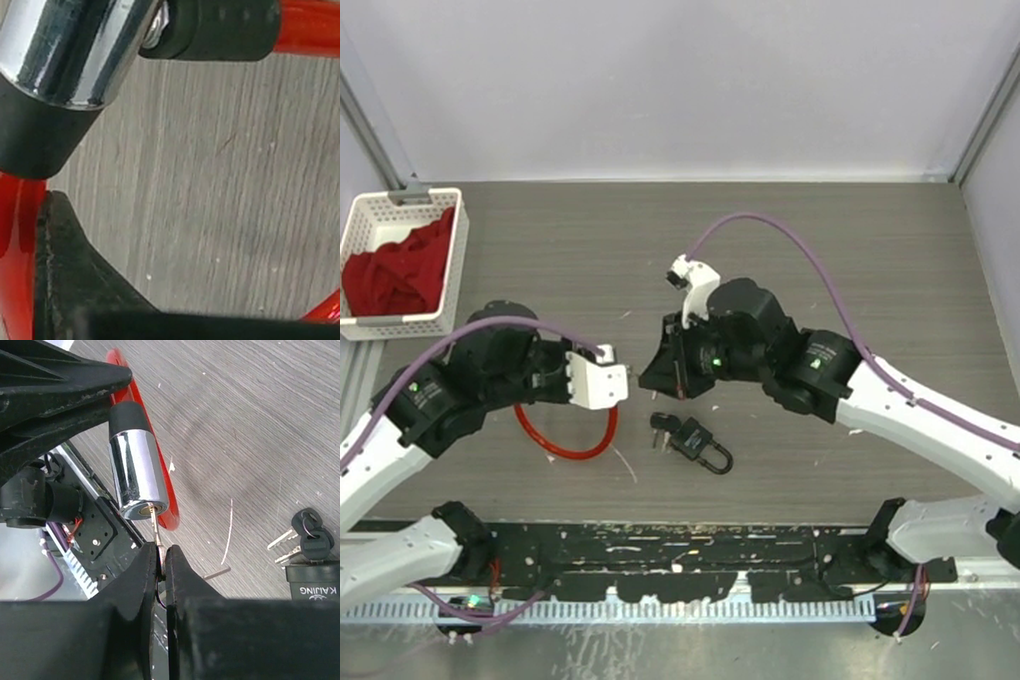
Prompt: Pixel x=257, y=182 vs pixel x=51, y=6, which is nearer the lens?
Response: pixel x=51, y=6

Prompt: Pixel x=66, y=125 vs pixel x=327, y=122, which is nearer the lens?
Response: pixel x=66, y=125

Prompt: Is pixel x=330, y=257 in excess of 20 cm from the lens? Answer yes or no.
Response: yes

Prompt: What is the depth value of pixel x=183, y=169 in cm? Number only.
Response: 36.1

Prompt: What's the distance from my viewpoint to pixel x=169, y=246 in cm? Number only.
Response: 37.7

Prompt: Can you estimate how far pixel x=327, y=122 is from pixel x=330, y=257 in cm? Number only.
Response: 6.8

